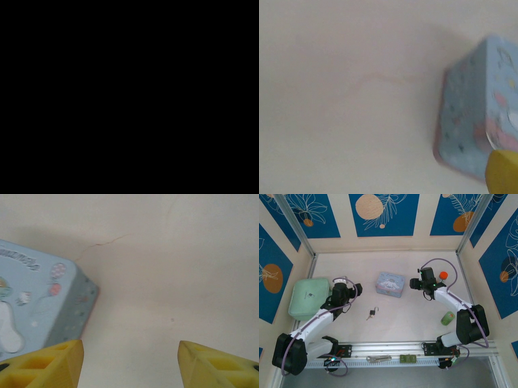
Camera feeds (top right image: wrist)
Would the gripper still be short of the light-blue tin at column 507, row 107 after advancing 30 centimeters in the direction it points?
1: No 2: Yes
1
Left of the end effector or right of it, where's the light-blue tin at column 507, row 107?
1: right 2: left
1
